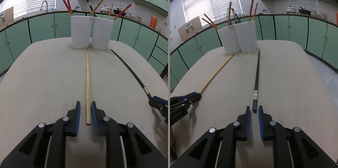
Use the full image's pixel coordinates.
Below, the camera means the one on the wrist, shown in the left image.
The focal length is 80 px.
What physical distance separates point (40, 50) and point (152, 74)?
43.8 centimetres

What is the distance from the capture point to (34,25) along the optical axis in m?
0.89

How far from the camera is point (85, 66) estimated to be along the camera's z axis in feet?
0.65

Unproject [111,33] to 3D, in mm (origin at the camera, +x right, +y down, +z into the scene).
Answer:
(98, -184, 234)

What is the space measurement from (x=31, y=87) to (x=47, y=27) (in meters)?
1.51

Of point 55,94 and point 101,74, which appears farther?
point 101,74

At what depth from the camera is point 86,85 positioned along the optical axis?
15.2 centimetres

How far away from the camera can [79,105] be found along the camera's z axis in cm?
11.2

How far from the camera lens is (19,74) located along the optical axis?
0.554 feet

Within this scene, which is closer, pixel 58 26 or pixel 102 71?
pixel 102 71

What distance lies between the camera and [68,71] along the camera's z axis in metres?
0.18

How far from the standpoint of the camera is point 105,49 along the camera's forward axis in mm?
284

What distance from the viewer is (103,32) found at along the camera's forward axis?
22.4cm

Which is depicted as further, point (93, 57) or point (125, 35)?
point (125, 35)

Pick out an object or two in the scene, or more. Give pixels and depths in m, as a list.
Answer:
- light wooden chopstick (87, 82): 0.156 m
- beige table (46, 80): 0.157 m

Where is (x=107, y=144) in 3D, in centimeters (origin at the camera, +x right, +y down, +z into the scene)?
(1.9, 4.8, 4.8)

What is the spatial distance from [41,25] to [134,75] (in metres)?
1.56

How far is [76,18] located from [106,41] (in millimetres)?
136
